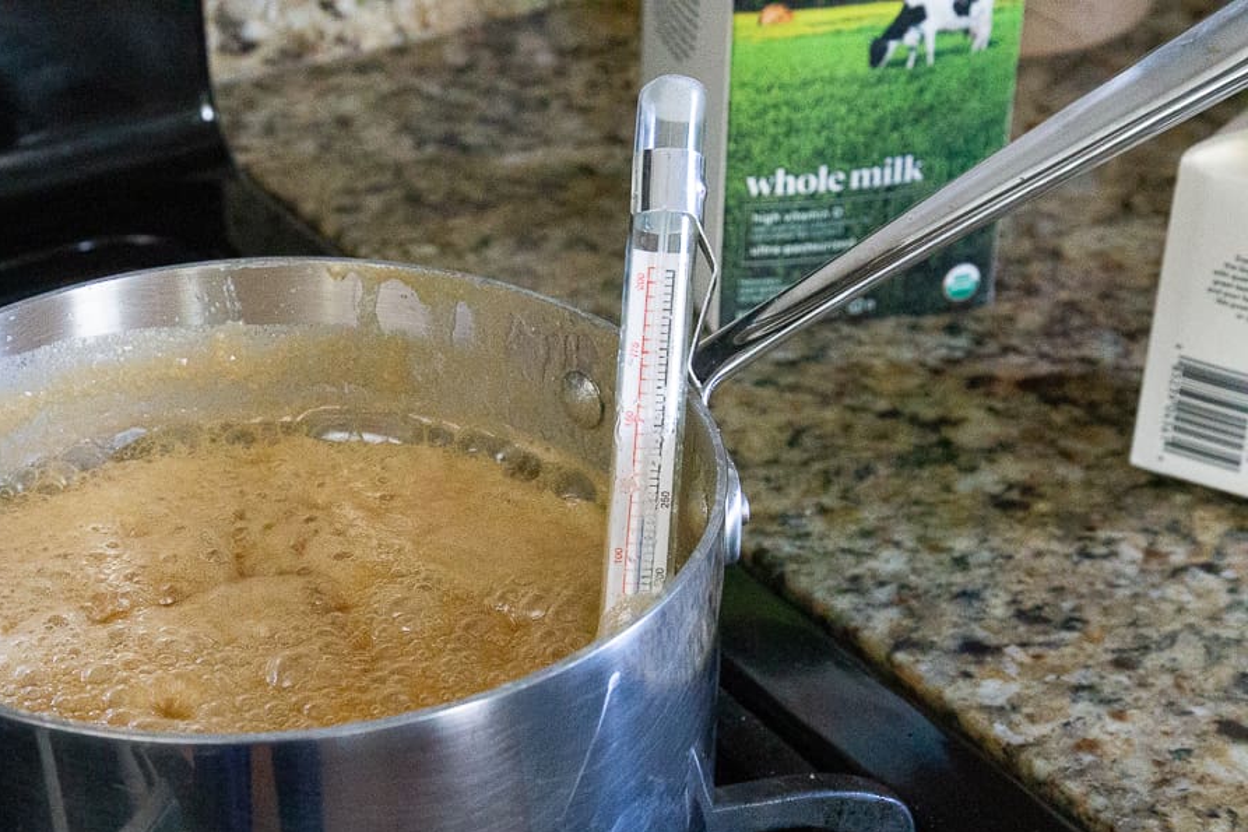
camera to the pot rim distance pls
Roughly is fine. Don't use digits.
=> Fifty-four centimetres
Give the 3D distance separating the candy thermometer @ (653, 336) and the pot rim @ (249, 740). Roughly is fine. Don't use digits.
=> Sixteen centimetres
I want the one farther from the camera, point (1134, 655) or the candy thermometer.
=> Point (1134, 655)
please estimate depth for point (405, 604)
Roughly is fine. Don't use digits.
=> Seventy centimetres
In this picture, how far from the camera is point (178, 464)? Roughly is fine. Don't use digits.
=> Seventy-eight centimetres
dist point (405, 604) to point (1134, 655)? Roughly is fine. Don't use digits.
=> Twenty-two centimetres
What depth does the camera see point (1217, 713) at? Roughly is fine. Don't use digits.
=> Seventy-three centimetres
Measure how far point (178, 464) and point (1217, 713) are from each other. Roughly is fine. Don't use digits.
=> Thirty centimetres
